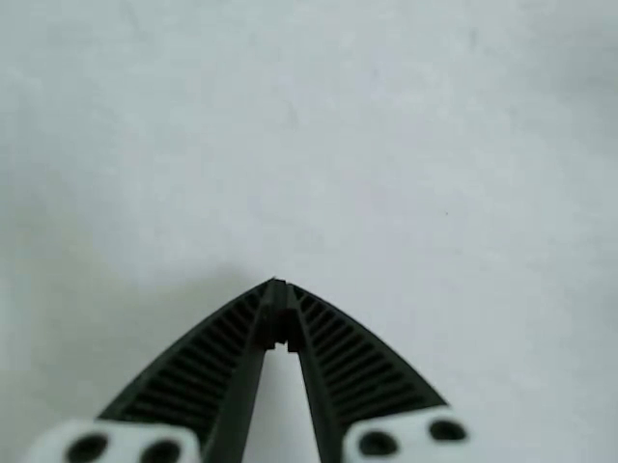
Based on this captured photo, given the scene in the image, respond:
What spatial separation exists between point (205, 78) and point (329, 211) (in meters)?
0.068

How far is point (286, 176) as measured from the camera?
151mm

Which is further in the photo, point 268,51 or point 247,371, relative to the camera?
point 268,51

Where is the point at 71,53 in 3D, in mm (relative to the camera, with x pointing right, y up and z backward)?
(-90, 68, -166)

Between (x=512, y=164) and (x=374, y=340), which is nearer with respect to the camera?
(x=374, y=340)

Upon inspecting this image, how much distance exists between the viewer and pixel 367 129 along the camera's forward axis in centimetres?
15.1

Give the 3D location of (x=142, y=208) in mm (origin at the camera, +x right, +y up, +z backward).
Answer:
(-58, 8, -153)

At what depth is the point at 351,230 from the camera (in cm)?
14.6

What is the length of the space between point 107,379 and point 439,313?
0.363ft

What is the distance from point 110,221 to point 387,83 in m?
0.109

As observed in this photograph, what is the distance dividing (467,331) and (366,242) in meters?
0.042

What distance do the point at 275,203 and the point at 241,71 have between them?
0.051 metres

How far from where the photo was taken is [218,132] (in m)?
0.156

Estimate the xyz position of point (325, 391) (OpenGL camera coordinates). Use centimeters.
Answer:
(0.3, -3.2, -8.8)

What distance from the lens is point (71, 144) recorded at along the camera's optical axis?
0.523 feet

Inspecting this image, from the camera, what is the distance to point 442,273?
0.466 ft

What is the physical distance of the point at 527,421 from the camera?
13.3 centimetres

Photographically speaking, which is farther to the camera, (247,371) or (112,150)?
(112,150)

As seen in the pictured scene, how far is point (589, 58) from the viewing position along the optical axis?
149 millimetres

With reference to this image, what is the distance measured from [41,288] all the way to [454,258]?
5.54 inches

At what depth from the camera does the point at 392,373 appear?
91 millimetres
